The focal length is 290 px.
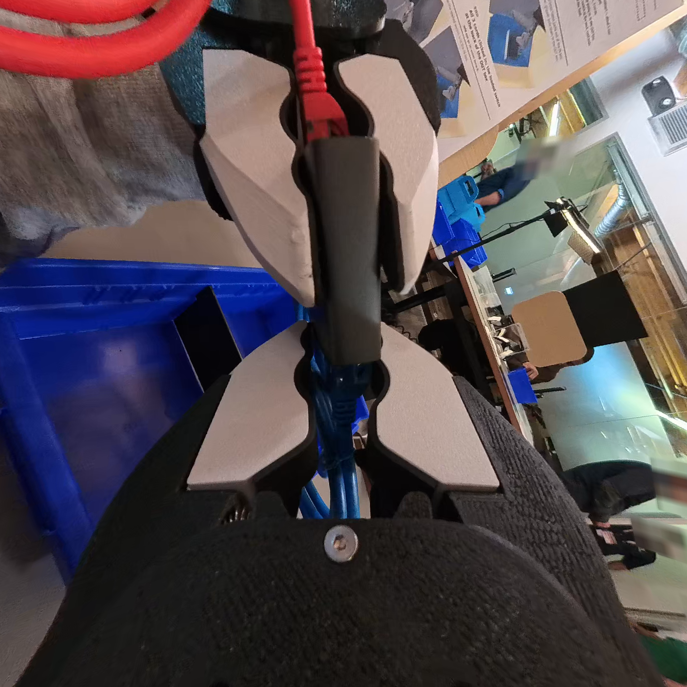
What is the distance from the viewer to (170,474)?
65 mm

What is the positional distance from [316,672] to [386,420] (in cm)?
4.8

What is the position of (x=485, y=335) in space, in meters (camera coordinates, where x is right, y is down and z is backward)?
(0.748, -0.041, -1.523)

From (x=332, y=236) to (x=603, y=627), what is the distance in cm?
8.6

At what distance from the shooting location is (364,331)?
8.3cm

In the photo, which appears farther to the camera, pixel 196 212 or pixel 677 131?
pixel 677 131

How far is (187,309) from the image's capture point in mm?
297

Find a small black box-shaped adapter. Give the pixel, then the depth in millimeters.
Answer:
(345, 253), 74 millimeters

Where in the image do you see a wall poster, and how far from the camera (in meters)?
[502, 48], 0.401 meters

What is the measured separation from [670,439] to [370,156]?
4286 millimetres

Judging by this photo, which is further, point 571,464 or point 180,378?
point 571,464

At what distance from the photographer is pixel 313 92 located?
0.289ft

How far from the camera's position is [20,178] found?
153 mm

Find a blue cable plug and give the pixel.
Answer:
[342,401]

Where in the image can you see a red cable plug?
(316, 93)

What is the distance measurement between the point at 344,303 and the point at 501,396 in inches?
69.40

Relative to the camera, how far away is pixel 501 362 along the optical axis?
166.3 centimetres

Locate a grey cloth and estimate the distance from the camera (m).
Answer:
(74,149), 0.153 m

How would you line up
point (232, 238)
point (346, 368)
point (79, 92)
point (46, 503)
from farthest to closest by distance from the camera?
point (232, 238) > point (46, 503) > point (79, 92) > point (346, 368)

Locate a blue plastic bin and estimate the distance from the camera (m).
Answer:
[111, 334], 0.262 m

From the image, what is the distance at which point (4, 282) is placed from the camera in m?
0.158

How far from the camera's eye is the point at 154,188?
0.182 m

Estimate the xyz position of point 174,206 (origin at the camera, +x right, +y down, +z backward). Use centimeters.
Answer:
(-21.3, -17.2, -36.2)
